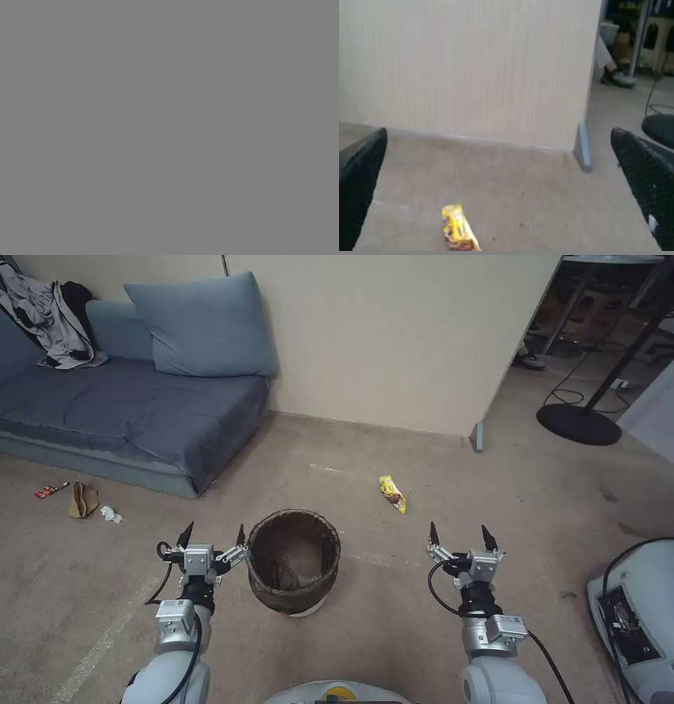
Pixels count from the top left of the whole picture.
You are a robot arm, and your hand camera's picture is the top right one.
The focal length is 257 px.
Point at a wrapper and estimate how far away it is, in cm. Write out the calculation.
Location: (463, 244)
Edge pixels: (450, 250), (476, 238)
Size in the image = √((476 - 450)² + (250 - 238)²) = 29 px
Physical size ≈ 6.9 cm
Distance = focal length × physical size / size in the image = 257 × 6.9 / 29 = 61.1 cm
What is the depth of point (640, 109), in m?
1.777
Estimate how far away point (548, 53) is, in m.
1.045
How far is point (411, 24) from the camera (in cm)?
107.6
